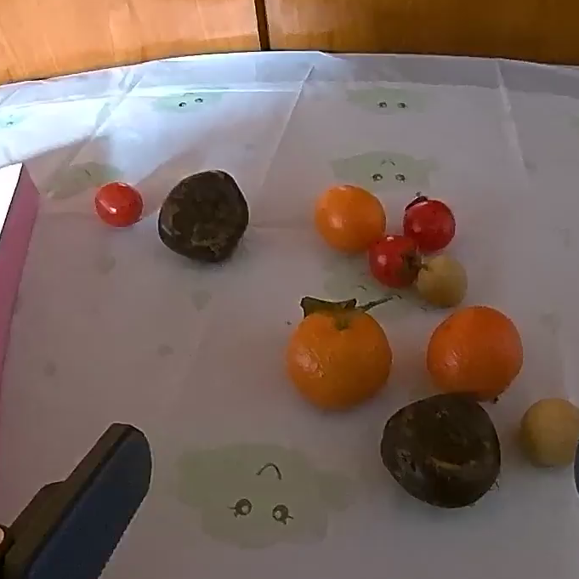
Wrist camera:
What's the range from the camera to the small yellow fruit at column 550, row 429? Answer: 18.6cm
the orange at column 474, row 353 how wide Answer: 3.9cm
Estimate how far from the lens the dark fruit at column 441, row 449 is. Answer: 17.6cm
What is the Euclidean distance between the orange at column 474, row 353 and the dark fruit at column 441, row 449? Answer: 4.3cm
